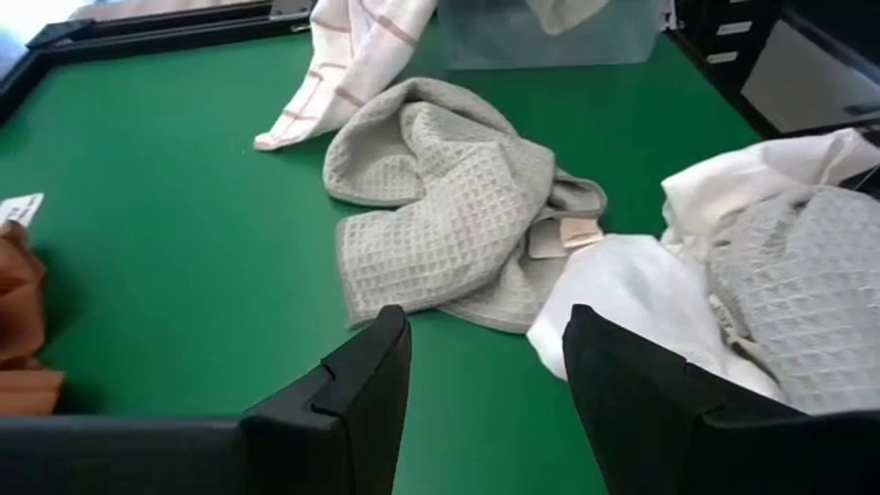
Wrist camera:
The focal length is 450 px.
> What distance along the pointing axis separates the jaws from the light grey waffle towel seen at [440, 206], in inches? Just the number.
8
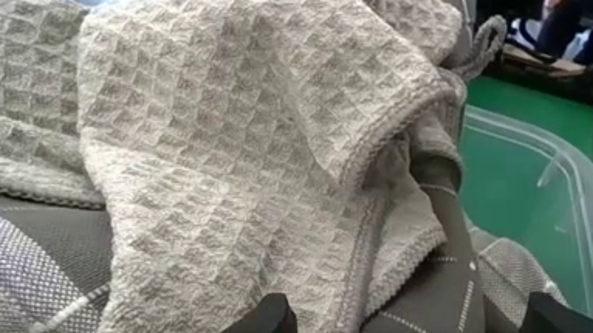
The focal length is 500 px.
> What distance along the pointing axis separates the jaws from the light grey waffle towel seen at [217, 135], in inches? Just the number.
2
